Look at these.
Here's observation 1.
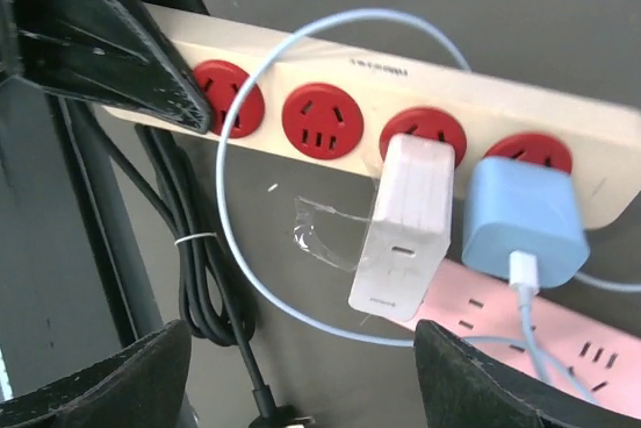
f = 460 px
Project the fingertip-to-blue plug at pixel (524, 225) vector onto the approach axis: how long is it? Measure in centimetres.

~3.5 centimeters

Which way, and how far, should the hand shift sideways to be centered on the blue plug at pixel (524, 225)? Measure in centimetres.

7.9 centimeters right

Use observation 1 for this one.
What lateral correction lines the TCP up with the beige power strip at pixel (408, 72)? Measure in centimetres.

4.3 centimeters right

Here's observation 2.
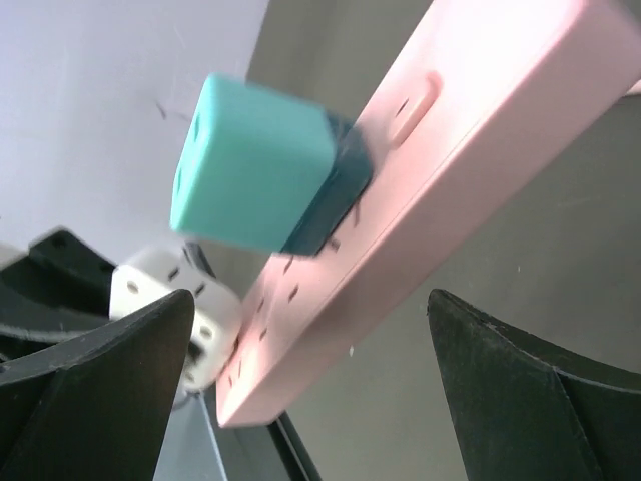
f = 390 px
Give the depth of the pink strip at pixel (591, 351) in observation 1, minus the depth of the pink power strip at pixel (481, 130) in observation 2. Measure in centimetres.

14.6 centimeters

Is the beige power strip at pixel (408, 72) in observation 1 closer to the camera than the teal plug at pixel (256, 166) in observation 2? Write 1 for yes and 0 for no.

0

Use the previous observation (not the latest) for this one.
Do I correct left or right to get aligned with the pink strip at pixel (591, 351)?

right

